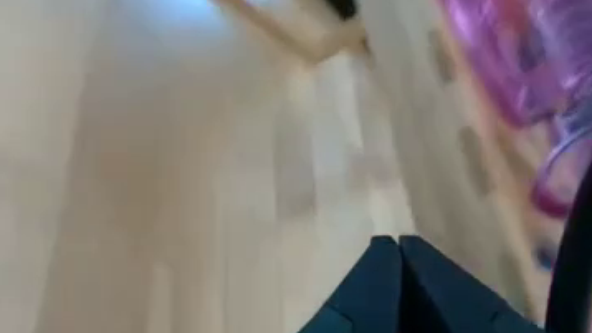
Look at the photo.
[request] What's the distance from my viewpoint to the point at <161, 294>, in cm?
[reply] 24
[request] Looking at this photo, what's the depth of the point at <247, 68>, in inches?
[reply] 15
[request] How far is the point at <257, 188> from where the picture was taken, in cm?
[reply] 34
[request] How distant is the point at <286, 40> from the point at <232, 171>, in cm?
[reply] 17
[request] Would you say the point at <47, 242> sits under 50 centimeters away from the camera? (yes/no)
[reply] Yes.
